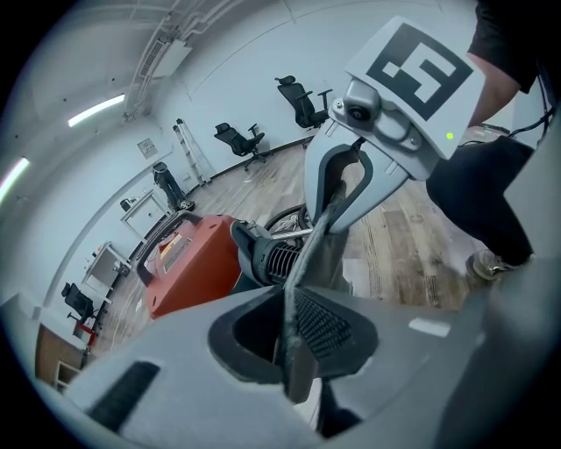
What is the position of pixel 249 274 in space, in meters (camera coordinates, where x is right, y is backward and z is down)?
(-0.048, -0.167, 0.070)

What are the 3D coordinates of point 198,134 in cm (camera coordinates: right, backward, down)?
(-223.5, -269.9, -224.8)

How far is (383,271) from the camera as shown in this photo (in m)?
0.419

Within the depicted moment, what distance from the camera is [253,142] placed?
2.253m

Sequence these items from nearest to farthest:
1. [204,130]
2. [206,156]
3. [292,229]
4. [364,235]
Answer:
[364,235], [292,229], [204,130], [206,156]

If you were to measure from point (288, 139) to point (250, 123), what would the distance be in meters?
0.881

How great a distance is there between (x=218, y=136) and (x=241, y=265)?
2.998 meters

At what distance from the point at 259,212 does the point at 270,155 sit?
2.024 m

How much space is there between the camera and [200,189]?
130.27 inches

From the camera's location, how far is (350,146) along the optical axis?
0.108m

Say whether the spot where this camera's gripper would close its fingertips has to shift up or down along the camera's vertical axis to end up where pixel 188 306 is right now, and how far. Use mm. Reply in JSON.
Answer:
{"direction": "down", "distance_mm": 45}

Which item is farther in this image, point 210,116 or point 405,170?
point 210,116

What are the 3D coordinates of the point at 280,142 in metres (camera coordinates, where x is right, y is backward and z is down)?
(-0.090, -2.482, -1.625)

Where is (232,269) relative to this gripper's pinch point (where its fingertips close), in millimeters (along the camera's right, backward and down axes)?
(-78, -55, 11)

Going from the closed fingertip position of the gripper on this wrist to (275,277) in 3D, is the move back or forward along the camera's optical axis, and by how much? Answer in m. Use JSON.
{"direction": "forward", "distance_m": 0.039}

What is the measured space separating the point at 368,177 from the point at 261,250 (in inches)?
5.70

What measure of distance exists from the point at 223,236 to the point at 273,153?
2867 mm

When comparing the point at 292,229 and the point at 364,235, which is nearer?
the point at 364,235

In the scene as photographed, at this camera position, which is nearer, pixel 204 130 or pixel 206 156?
pixel 204 130

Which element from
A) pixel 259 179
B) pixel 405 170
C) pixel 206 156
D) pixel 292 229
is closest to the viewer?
pixel 405 170

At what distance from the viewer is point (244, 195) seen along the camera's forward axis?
150.7cm

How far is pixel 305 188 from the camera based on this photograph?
14.9 centimetres

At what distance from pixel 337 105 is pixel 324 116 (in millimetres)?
2033

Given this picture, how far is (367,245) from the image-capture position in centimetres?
52.3

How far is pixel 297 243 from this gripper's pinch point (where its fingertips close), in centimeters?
54.1

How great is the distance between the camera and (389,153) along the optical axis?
8.9 cm

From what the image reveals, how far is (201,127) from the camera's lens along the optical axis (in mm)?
2546
